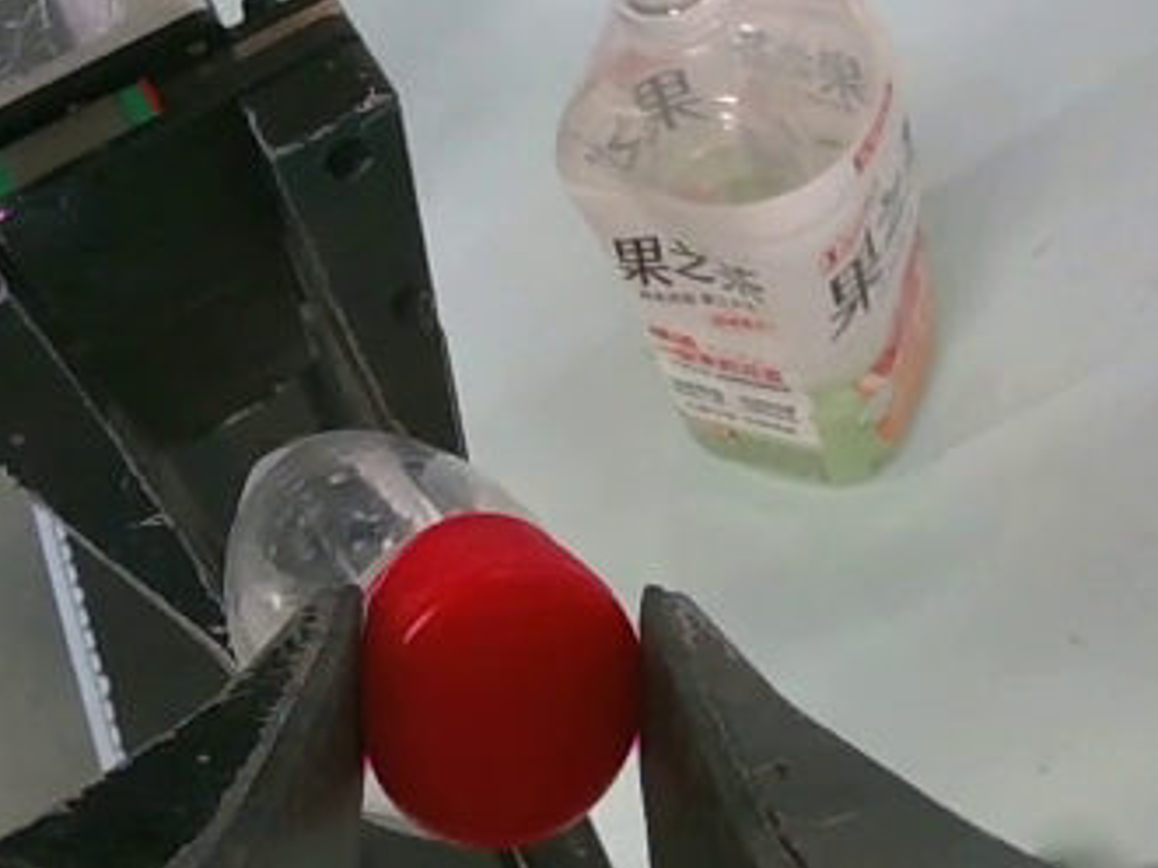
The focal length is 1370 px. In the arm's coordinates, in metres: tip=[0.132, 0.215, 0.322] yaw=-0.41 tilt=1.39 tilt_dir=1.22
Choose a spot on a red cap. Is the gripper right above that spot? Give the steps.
Red cap: pixel (495, 656)
Where the gripper would land: (505, 611)
Gap right in the picture ≈ 0.003 m
Gap up in the picture ≈ -0.009 m
Picture right, in the arm's axes = (cos(yaw), sin(yaw)) = (cos(-0.41), sin(-0.41)) = (0.917, -0.399)
Picture up, in the arm's axes = (-sin(yaw), cos(yaw)) = (0.399, 0.917)
Move = gap right × picture right + gap up × picture up = 0.003 × (0.917, -0.399) + (-0.009) × (0.399, 0.917) = (-0.001, -0.009) m
New position = tip + move = (0.132, 0.215) + (-0.001, -0.009) = (0.131, 0.206) m
Length of the move = √((-0.001)² + (-0.009)²) = 0.009 m
Lined up (within 0.02 m)? 0.009 < 0.02, so yes
